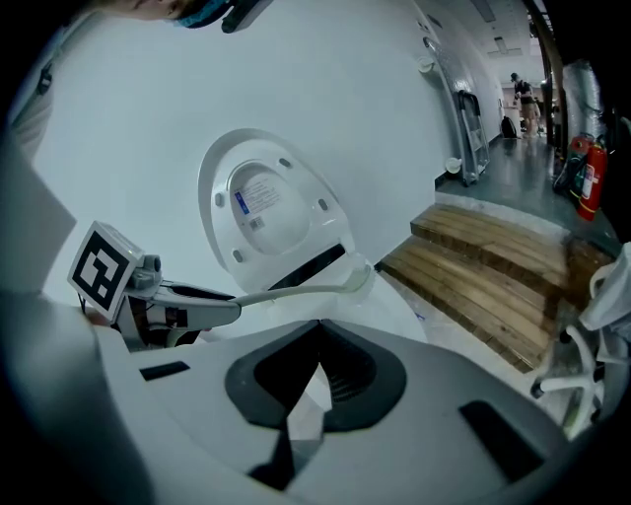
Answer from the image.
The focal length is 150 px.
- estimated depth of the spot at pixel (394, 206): 0.853m
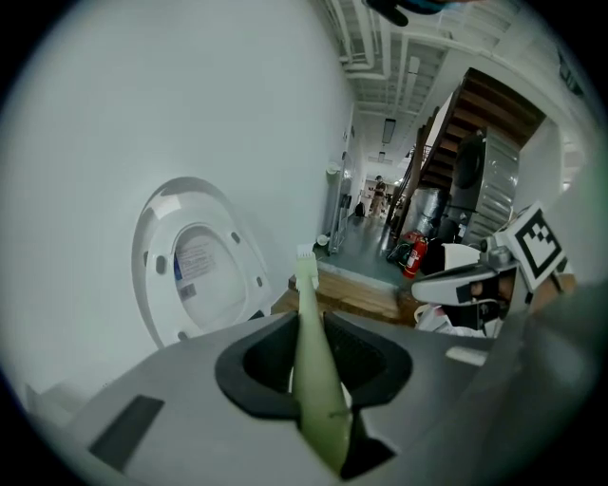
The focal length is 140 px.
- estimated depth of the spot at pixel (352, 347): 0.072m
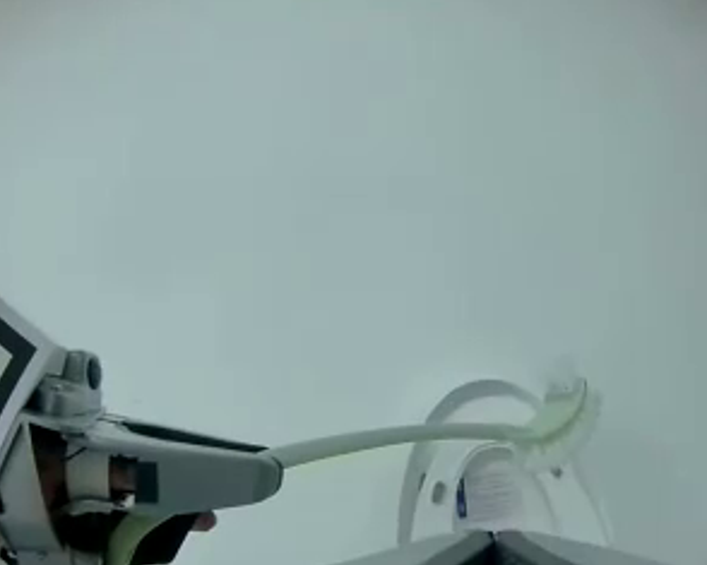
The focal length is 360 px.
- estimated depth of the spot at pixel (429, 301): 0.737m
